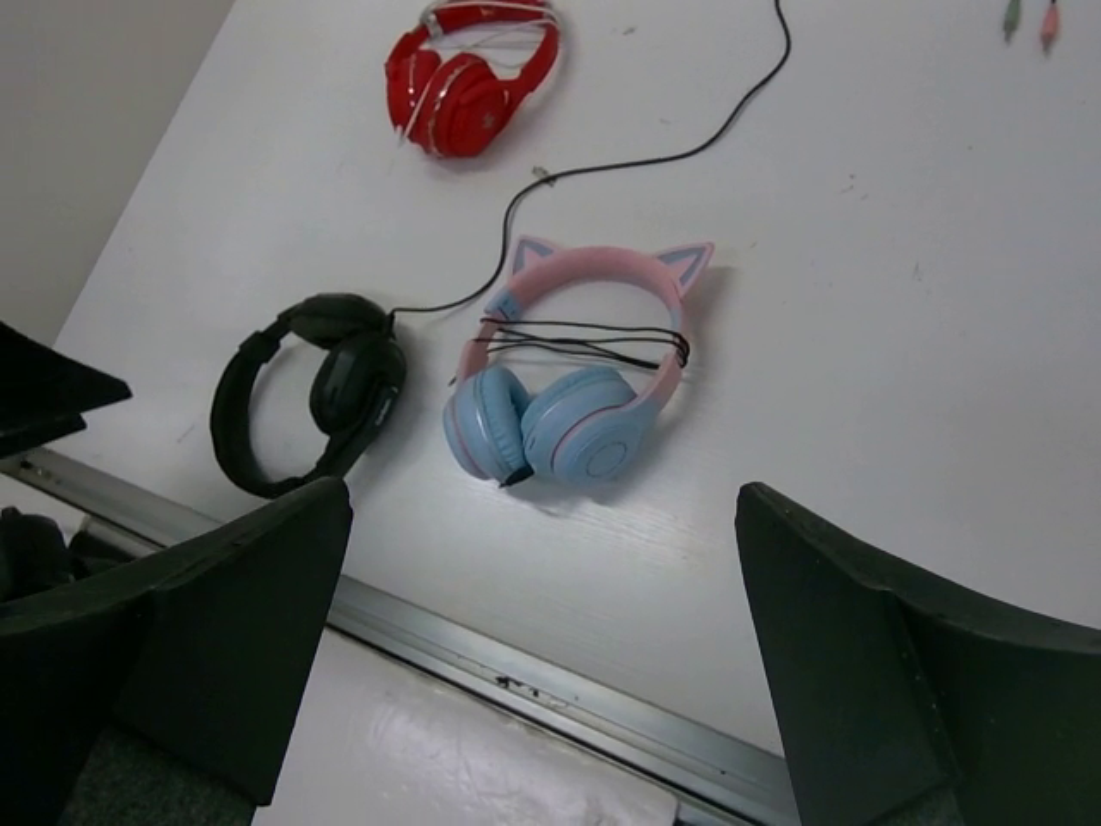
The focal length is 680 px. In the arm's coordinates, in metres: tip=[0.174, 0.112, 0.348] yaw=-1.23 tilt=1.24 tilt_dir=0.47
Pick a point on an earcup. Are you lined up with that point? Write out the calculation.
Earcup: at (487, 405)
Going straight down, the gripper lands at: (734, 600)
Offset right in the picture ≈ -0.148 m
Offset up in the picture ≈ 0.127 m
Picture right, in the arm's axes = (cos(yaw), sin(yaw)) = (cos(-1.23), sin(-1.23)) = (0.334, -0.942)
Picture up, in the arm's axes = (-sin(yaw), cos(yaw)) = (0.942, 0.334)
Move = offset right × picture right + offset up × picture up = -0.148 × (0.334, -0.942) + 0.127 × (0.942, 0.334) = (0.070, 0.182) m
New position = tip + move = (0.174, 0.112) + (0.070, 0.182) = (0.244, 0.294) m
Distance to move = √(0.070² + 0.182²) = 0.195 m
Lined up (within 0.02 m)? 0.195 ≥ 0.02, so no
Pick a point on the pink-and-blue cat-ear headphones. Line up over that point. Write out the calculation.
Pink-and-blue cat-ear headphones: at (575, 434)
Going straight down, the gripper lands at: (734, 600)
Offset right in the picture ≈ -0.085 m
Offset up in the picture ≈ 0.100 m
Picture right, in the arm's axes = (cos(yaw), sin(yaw)) = (cos(-1.23), sin(-1.23)) = (0.334, -0.942)
Picture up, in the arm's axes = (-sin(yaw), cos(yaw)) = (0.942, 0.334)
Move = offset right × picture right + offset up × picture up = -0.085 × (0.334, -0.942) + 0.100 × (0.942, 0.334) = (0.066, 0.113) m
New position = tip + move = (0.174, 0.112) + (0.066, 0.113) = (0.240, 0.225) m
Distance to move = √(0.066² + 0.113²) = 0.131 m
Lined up already (within 0.02 m)? 0.131 ≥ 0.02, so no
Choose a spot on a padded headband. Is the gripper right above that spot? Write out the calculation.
Padded headband: at (666, 274)
Going straight down, the gripper lands at: (734, 600)
Offset right in the picture ≈ -0.028 m
Offset up in the picture ≈ 0.230 m
Picture right, in the arm's axes = (cos(yaw), sin(yaw)) = (cos(-1.23), sin(-1.23)) = (0.334, -0.942)
Picture up, in the arm's axes = (-sin(yaw), cos(yaw)) = (0.942, 0.334)
Move = offset right × picture right + offset up × picture up = -0.028 × (0.334, -0.942) + 0.230 × (0.942, 0.334) = (0.207, 0.103) m
New position = tip + move = (0.174, 0.112) + (0.207, 0.103) = (0.381, 0.215) m
Distance to move = √(0.207² + 0.103²) = 0.231 m
Lined up (within 0.02 m)? 0.231 ≥ 0.02, so no
